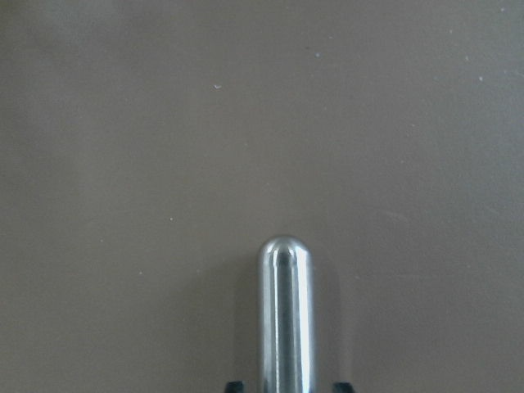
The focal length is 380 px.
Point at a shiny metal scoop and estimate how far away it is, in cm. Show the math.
Location: (288, 372)
Endpoints: (260, 314), (313, 314)
Apparent size = 313 − 260 = 53 px
Physical size ≈ 2.4 cm
Distance = focal length × physical size ÷ apparent size = 380 × 2.4 ÷ 53 = 17.2 cm
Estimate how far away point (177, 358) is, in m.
0.172
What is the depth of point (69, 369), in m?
0.174
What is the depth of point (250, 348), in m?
0.171
